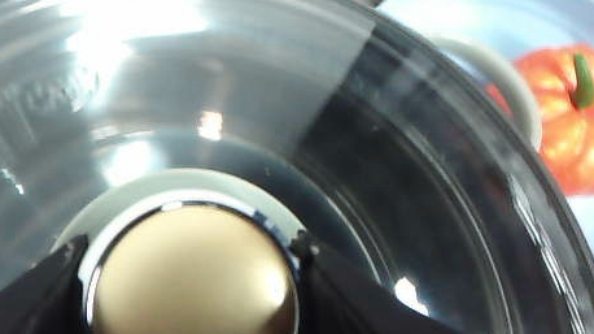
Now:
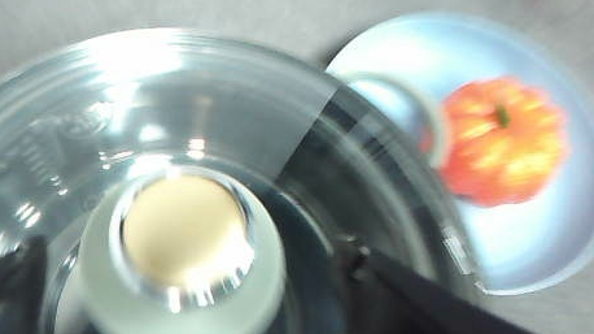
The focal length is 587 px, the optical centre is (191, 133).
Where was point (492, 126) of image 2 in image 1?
[566, 107]
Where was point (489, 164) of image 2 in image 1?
[564, 151]
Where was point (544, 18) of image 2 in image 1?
out of view
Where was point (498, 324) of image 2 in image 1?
on the gripper
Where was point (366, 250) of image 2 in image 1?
on the gripper
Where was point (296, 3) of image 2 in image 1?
out of view
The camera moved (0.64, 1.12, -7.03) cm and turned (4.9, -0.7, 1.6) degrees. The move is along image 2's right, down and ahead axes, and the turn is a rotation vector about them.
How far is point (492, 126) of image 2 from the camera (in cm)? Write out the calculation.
Same point in image 1: (566, 107)
Lens distortion: small
Corrected for the turn = (566, 107) rotated by (-4.9, 0.7, -1.6) degrees = (576, 147)
Shift in x = 576 − 492 = 84 px
Pixels from centre = 576 − 191 = 385 px
Depth = (focal length × move right − pixels from centre × move ahead) / shift = (587 × 0.64 − 385 × (-7.03)) / 84 = (375.68 − (-2706.55)) / 84 = 3082.23 / 84 = 36.7 cm
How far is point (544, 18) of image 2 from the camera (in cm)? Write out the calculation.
Same point in image 1: out of view, so can't triangulate
Depth ≈ 47.3 cm
